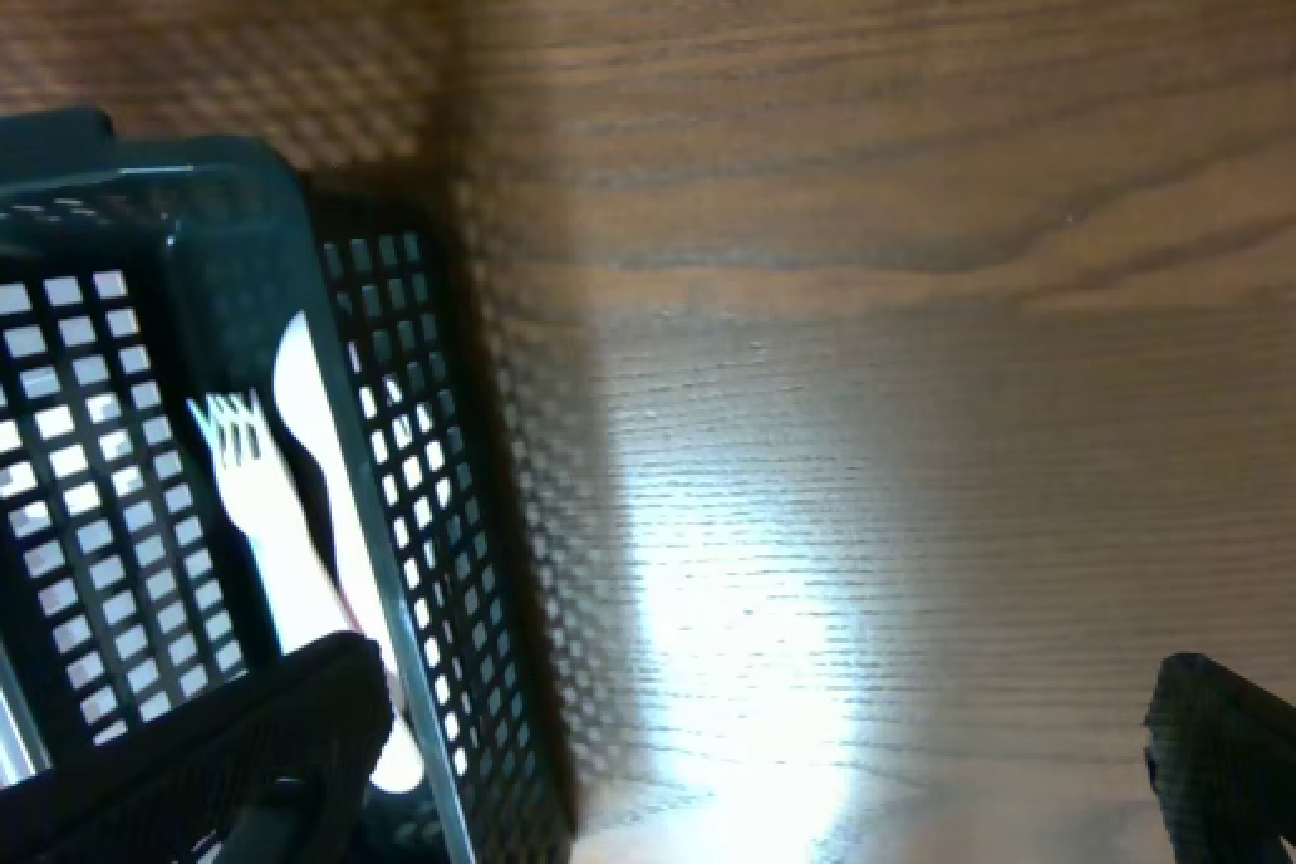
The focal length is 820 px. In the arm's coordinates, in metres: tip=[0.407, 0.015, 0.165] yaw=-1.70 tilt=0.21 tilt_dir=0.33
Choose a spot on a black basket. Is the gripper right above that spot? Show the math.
Black basket: pixel (146, 257)
Where the gripper would land: (815, 386)
Offset right in the image ~ -0.221 m
Offset up in the image ~ 0.040 m
Image right, in the arm's axes = (cos(yaw), sin(yaw)) = (cos(-1.70), sin(-1.70)) = (-0.129, -0.992)
Image up, in the arm's axes = (-sin(yaw), cos(yaw)) = (0.992, -0.129)
Move = offset right * image right + offset up * image up = -0.221 * (-0.129, -0.992) + 0.040 * (0.992, -0.129) = (0.068, 0.214) m
Target = tip + move = (0.407, 0.015) + (0.068, 0.214) = (0.475, 0.229) m
Distance to move = sqrt(0.068**2 + 0.214**2) = 0.225 m
Lined up (within 0.02 m)? 0.225 >= 0.02, so no
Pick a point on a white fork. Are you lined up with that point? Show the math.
White fork: pixel (257, 491)
Where the gripper would land: (815, 386)
Offset right in the image ~ -0.190 m
Offset up in the image ~ -0.039 m
Image right, in the arm's axes = (cos(yaw), sin(yaw)) = (cos(-1.70), sin(-1.70)) = (-0.129, -0.992)
Image up, in the arm's axes = (-sin(yaw), cos(yaw)) = (0.992, -0.129)
Move = offset right * image right + offset up * image up = -0.190 * (-0.129, -0.992) + (-0.039) * (0.992, -0.129) = (-0.014, 0.194) m
Target = tip + move = (0.407, 0.015) + (-0.014, 0.194) = (0.393, 0.209) m
Distance to move = sqrt((-0.014)**2 + 0.194**2) = 0.195 m
Lined up (within 0.02 m)? 0.195 >= 0.02, so no
